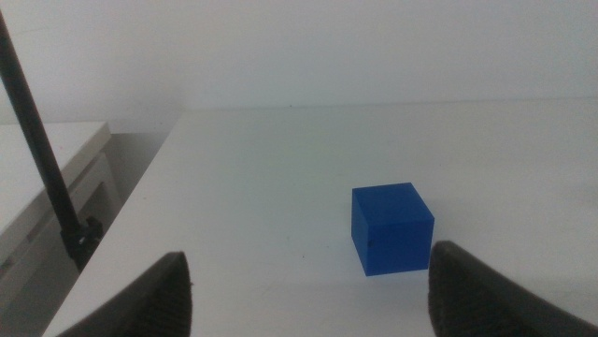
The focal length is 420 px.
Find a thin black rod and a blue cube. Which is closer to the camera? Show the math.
Thin black rod: at (13, 76), depth ≈ 39.5 cm
Blue cube: at (391, 214), depth ≈ 31.4 cm
Compare the depths: 31.4 < 39.5
Closer: blue cube
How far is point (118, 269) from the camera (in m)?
0.358
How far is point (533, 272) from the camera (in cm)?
32.6
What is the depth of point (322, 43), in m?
0.596
